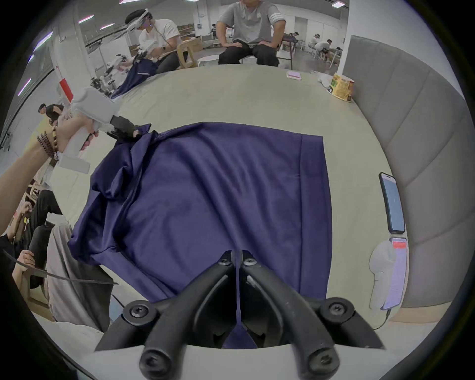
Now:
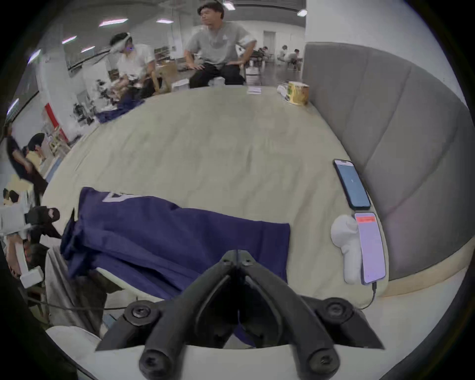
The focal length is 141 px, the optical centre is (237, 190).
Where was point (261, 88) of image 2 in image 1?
[300, 74]
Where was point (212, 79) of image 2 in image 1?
[243, 57]
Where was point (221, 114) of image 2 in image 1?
[259, 96]
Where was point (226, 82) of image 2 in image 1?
[259, 62]
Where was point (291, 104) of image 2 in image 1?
[334, 97]
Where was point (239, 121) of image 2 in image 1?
[281, 107]
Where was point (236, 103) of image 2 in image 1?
[274, 85]
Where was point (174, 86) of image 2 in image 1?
[201, 61]
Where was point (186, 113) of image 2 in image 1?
[217, 90]
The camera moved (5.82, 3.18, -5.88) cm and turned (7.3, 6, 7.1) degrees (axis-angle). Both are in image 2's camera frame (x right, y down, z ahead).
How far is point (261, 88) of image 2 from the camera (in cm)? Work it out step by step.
In image 1: (300, 74)
Lens distortion: too large to triangulate
Estimated depth ≈ 75.2 cm
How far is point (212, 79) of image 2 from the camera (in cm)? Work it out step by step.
In image 1: (243, 57)
Lens distortion: too large to triangulate
Estimated depth ≈ 108.4 cm
